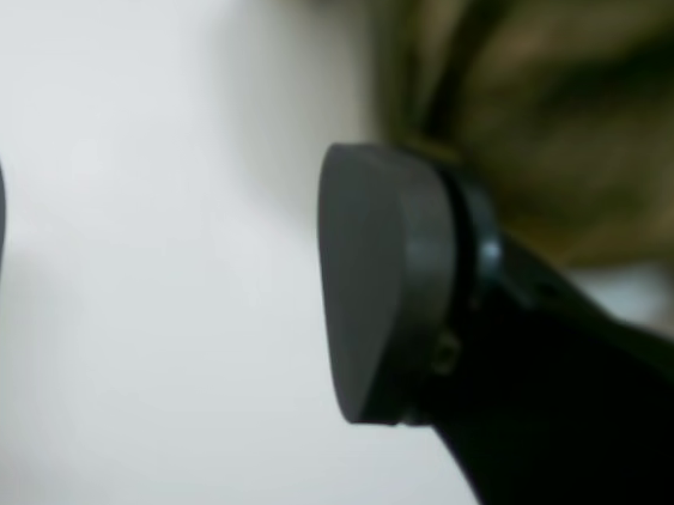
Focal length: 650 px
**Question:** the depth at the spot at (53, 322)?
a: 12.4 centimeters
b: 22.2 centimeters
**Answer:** b

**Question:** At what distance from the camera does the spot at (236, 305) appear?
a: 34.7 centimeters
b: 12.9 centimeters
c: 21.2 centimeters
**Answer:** c

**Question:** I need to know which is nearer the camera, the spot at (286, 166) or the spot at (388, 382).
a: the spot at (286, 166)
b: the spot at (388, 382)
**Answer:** b

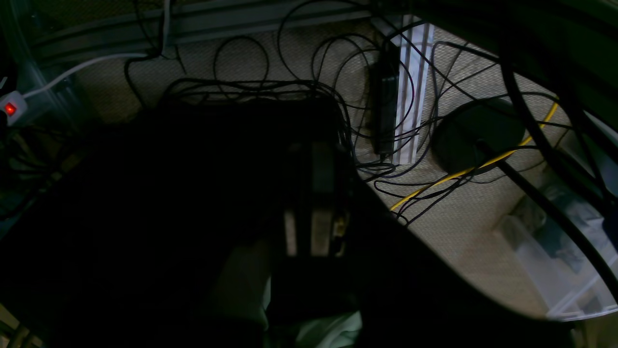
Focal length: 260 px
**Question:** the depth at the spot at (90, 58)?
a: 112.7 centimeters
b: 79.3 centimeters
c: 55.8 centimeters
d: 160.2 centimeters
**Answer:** c

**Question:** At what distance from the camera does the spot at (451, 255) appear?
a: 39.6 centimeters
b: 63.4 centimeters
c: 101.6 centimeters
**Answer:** c

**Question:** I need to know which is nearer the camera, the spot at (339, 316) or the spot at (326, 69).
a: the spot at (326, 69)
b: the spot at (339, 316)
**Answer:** b

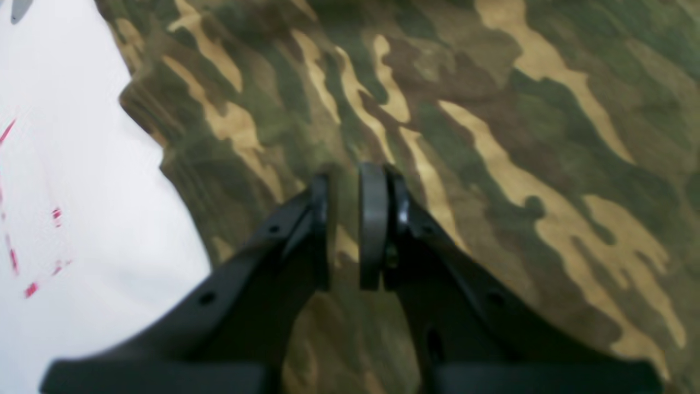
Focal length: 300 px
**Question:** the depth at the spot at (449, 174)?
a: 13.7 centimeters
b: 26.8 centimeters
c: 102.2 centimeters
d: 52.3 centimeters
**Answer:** a

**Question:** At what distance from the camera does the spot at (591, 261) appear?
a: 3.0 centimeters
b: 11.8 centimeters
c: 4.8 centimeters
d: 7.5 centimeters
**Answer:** b

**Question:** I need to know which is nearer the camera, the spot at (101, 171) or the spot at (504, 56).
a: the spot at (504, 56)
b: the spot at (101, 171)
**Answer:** a

